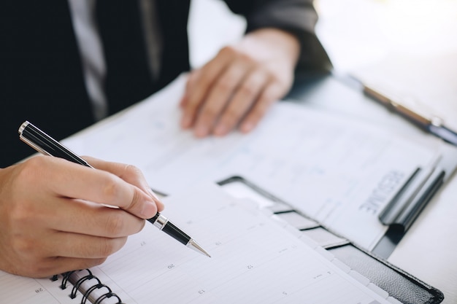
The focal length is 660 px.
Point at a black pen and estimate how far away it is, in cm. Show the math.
Pixel: (68, 154)
Endpoints: (20, 127), (209, 256)
Apparent size = √((209 − 20)² + (256 − 127)²) = 229 px
True size ≈ 13.0 cm
Distance from the camera = focal length × true size / apparent size = 660 × 13.0 / 229 = 37.5 cm
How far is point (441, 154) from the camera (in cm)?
48.6
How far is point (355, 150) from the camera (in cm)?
49.9
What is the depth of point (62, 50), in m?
0.553
